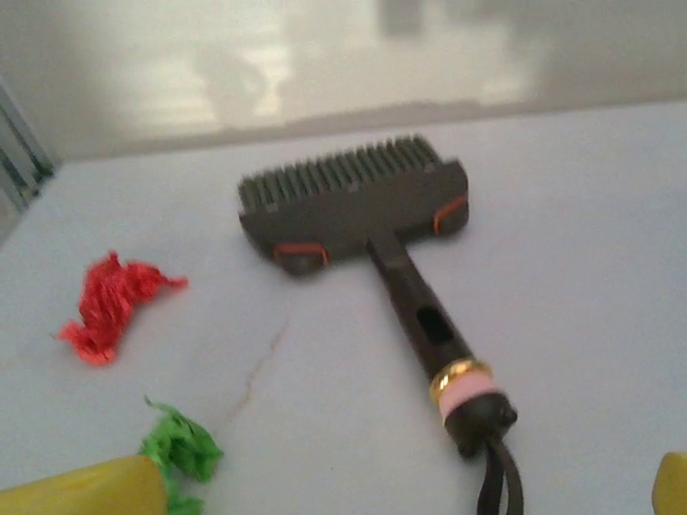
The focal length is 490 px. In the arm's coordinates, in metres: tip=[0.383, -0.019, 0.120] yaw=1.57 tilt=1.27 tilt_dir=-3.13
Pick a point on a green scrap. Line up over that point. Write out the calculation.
Green scrap: at (173, 459)
Going straight down, the gripper lands: below the image
Gap right in the image ≈ -0.101 m
Gap up in the image ≈ 0.057 m
Image right, in the arm's axes = (cos(yaw), sin(yaw)) = (cos(1.57), sin(1.57)) = (0.001, 1.000)
Image up, in the arm's axes = (-sin(yaw), cos(yaw)) = (-1.000, 0.001)
Move = gap right × image right + gap up × image up = -0.101 × (0.001, 1.000) + 0.057 × (-1.000, 0.001) = (-0.057, -0.101) m
Target = tip + move = (0.383, -0.019) + (-0.057, -0.101) = (0.326, -0.120) m
Length of the move = √((-0.057)² + (-0.101)²) = 0.116 m
Lined up before the move (within 0.02 m)? 0.116 ≥ 0.02, so no
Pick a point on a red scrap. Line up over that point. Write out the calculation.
Red scrap: at (112, 304)
Going straight down, the gripper lands: below the image
Gap right in the image ≈ -0.165 m
Gap up in the image ≈ 0.147 m
Image right, in the arm's axes = (cos(yaw), sin(yaw)) = (cos(1.57), sin(1.57)) = (0.001, 1.000)
Image up, in the arm's axes = (-sin(yaw), cos(yaw)) = (-1.000, 0.001)
Move = gap right × image right + gap up × image up = -0.165 × (0.001, 1.000) + 0.147 × (-1.000, 0.001) = (-0.147, -0.165) m
Target = tip + move = (0.383, -0.019) + (-0.147, -0.165) = (0.236, -0.184) m
Length of the move = √((-0.147)² + (-0.165)²) = 0.221 m
Lined up before the move (within 0.02 m)? 0.221 ≥ 0.02, so no
